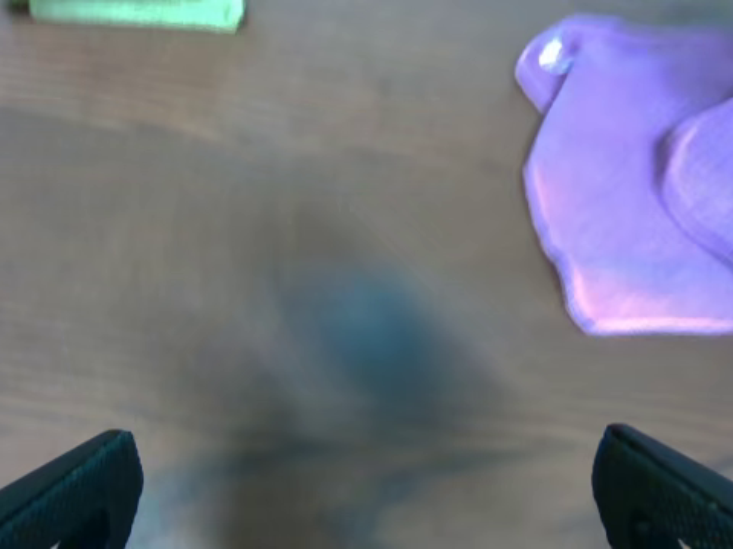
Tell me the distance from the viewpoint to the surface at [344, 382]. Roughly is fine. Approx. 0.25 metres
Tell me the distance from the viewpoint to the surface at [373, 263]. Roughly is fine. Approx. 0.28 metres
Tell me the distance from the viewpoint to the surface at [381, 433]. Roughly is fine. Approx. 0.24 metres
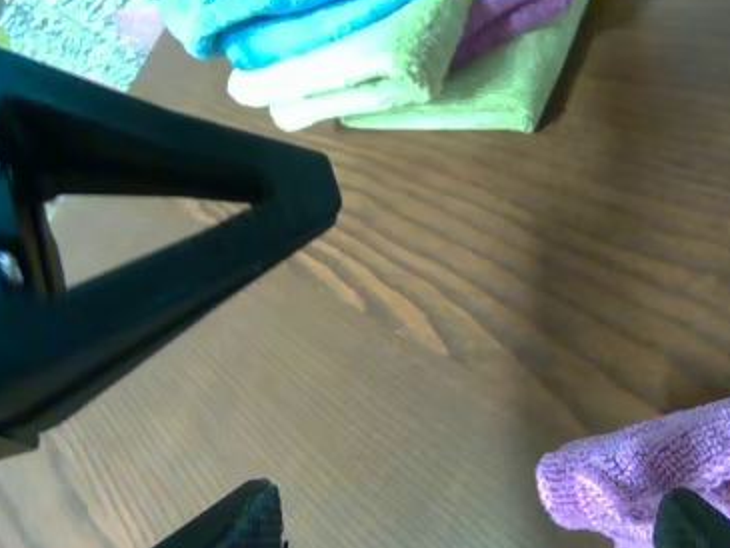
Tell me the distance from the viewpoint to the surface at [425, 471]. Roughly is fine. Approx. 0.26 metres
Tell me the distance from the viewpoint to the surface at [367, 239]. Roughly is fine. Approx. 0.34 metres
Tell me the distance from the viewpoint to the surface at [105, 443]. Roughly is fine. Approx. 0.44 metres
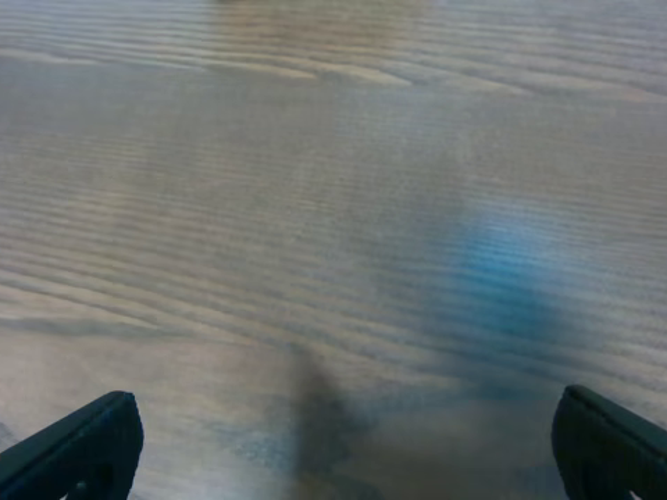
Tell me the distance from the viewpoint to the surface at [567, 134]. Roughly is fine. Approx. 0.25 metres
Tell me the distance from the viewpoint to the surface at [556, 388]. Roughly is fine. Approx. 0.18 metres
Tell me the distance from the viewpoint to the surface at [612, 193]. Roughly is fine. Approx. 0.22 metres
